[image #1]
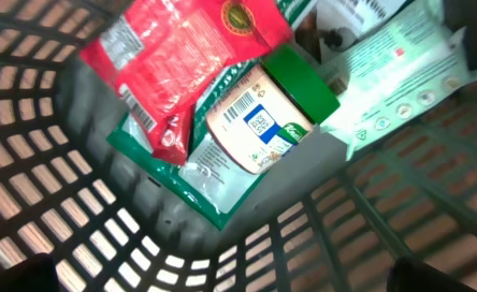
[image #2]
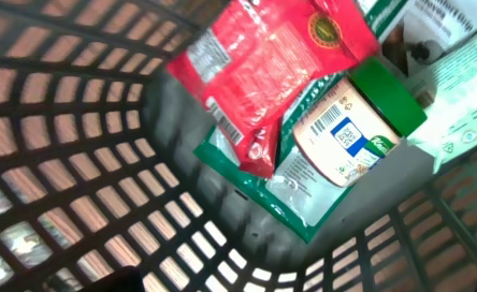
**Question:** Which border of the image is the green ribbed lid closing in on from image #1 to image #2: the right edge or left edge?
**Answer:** right edge

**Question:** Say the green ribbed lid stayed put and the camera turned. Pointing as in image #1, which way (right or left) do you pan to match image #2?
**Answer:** left

